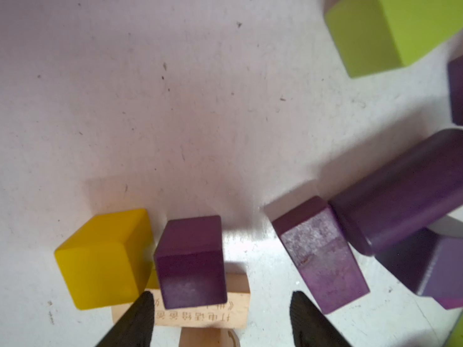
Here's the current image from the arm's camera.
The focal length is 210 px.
[request] If a cursor moved straight across the picture from left to right, would it pass the purple wedge before the yellow cube located at 105,257?
[reply] no
[request] Suppose wrapping paper unrolled sideways across the frame reached the purple wedge first and the purple cube located at 190,261 second. Which edge, right or left, did it start at?
[reply] right
[request] Between the yellow cube located at 105,257 and the purple cube located at 190,261, which has the larger pixel column number, counting from the image's left edge: the purple cube located at 190,261 or the yellow cube located at 105,257?
[reply] the purple cube
[request] Compared with panning left, does panning the camera right carry more or less chance of the purple cylinder located at 418,186 blocking the middle of the view?
[reply] more
